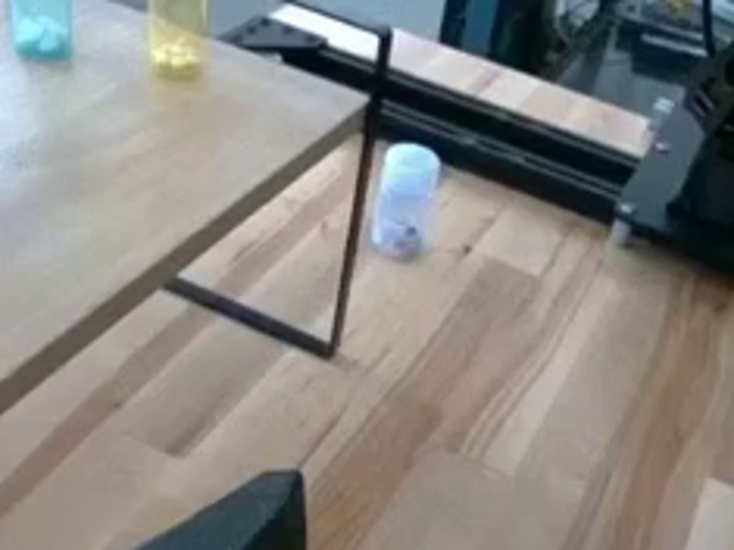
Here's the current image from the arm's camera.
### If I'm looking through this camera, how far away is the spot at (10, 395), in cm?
The camera is 29 centimeters from the spot at (10, 395).

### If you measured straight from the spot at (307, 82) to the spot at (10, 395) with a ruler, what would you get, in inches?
About 9 inches.

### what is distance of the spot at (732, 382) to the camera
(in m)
Around 0.56 meters.

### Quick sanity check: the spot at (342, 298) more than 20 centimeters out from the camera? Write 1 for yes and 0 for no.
1

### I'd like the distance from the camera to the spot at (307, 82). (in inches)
That's 18 inches.

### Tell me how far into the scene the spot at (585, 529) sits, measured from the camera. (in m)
Looks like 0.46 meters.

